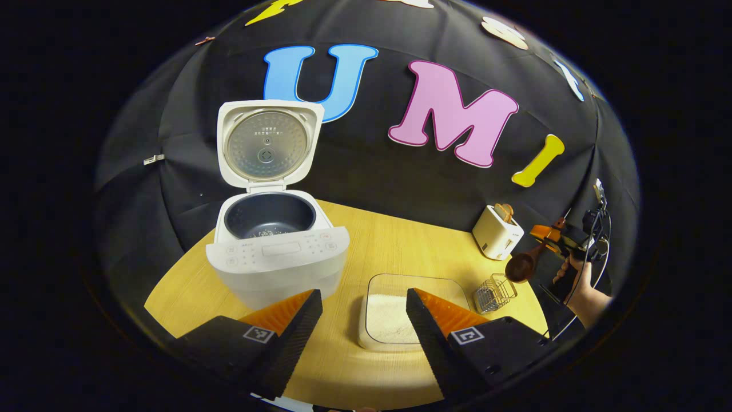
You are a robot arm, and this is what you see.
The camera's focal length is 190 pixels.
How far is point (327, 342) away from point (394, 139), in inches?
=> 23
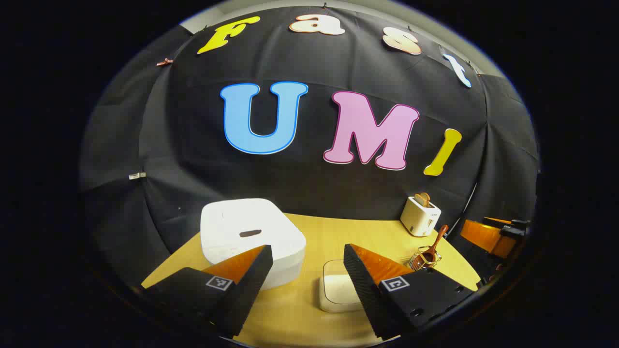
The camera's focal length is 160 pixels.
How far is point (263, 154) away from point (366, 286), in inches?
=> 22
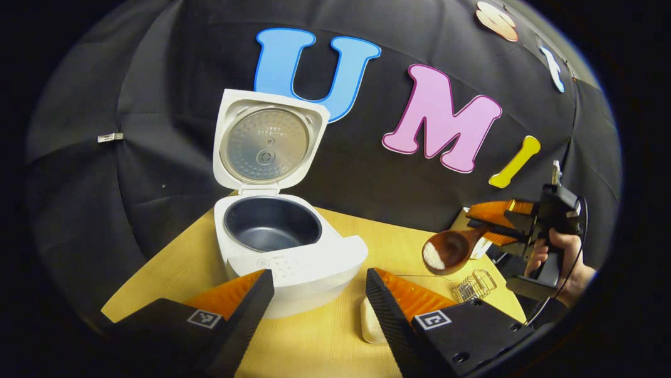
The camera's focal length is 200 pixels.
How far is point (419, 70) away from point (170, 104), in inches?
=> 31
